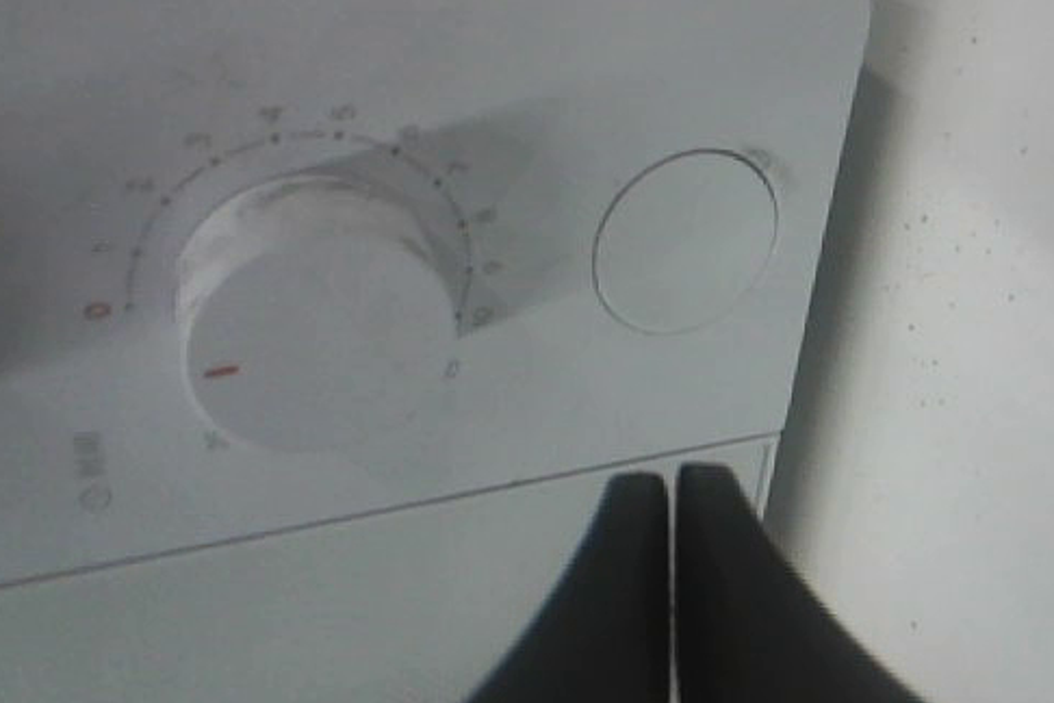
Is the round button more than 60 mm in width? True or false?

False.

The round button is how far from the camera? Use millimeters.

180

